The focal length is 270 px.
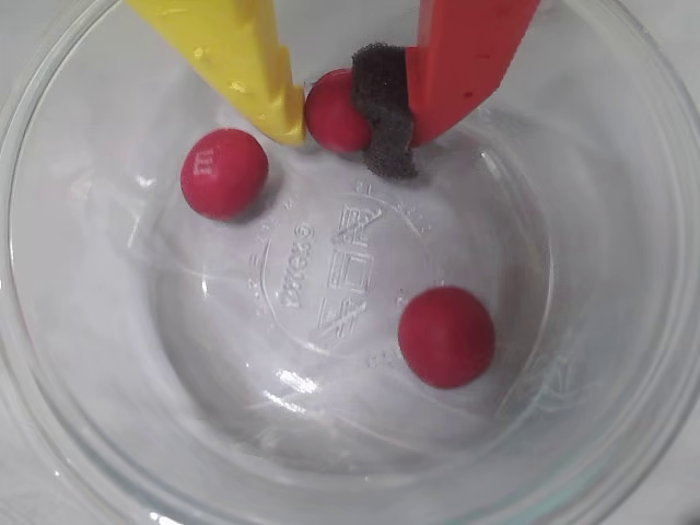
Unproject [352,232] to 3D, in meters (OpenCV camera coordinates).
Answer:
(0.004, -0.011, 0.099)

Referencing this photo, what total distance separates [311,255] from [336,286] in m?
0.015

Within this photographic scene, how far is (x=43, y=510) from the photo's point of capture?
89mm

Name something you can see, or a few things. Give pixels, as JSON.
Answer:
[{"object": "clear glass dish", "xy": [614, 362]}]

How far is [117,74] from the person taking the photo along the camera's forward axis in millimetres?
105

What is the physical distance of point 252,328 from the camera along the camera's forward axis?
101 millimetres

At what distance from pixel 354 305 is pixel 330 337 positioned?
14mm

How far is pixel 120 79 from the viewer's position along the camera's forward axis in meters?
0.106

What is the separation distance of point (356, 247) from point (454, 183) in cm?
4.4

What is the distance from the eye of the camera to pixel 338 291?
0.098 m

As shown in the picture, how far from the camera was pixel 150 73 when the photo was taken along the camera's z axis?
0.105m

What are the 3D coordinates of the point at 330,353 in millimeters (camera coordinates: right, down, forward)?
(-4, 33, 98)

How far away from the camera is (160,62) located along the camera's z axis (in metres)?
0.103

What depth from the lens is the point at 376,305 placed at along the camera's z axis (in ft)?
0.320
